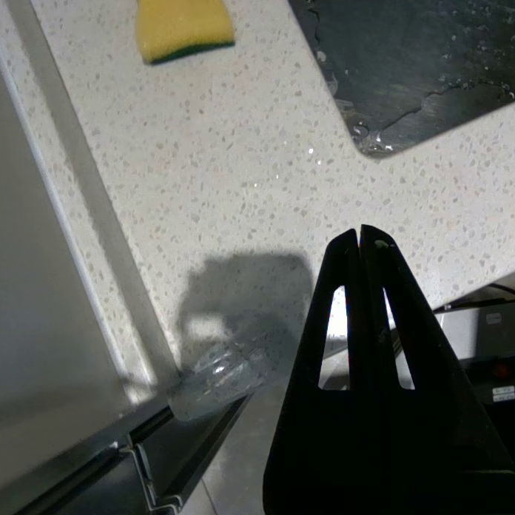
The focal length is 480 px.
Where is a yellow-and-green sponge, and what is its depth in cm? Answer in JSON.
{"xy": [180, 21], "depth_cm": 29.5}
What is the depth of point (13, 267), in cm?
20.2
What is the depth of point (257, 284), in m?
0.30
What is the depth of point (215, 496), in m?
0.98
